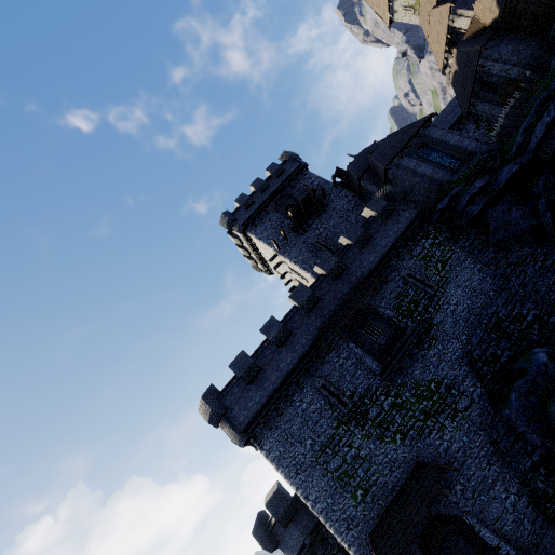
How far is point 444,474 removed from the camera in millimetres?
17336

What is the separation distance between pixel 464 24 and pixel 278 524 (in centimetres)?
4529

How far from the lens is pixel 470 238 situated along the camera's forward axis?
22.9m

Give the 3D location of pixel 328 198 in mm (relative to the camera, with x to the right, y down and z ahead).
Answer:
(5483, -8293, 35049)

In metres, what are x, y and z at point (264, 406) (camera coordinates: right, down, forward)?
(-0.69, 7.87, 21.93)

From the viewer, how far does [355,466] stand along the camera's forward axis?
1938 cm

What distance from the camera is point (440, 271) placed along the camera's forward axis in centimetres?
2260

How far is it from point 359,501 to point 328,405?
16.2ft

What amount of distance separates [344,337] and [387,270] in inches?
221

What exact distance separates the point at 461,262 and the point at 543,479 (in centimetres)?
1234

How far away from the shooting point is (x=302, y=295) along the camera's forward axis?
23841 millimetres

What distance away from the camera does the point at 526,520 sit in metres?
16.2

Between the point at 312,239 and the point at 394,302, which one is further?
the point at 312,239

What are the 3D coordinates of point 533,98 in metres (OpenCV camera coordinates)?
(17.81, -12.37, 21.89)

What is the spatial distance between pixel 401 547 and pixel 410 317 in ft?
38.4

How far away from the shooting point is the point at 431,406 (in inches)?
766

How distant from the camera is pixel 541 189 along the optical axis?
2057 cm

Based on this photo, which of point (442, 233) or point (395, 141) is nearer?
point (442, 233)

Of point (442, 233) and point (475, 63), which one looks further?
point (475, 63)

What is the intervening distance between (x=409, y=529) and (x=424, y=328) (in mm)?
10329

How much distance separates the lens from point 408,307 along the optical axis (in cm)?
2223

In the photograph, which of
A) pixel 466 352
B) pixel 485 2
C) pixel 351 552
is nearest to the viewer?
pixel 351 552

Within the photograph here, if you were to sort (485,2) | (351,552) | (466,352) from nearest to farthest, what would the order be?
(351,552) → (466,352) → (485,2)
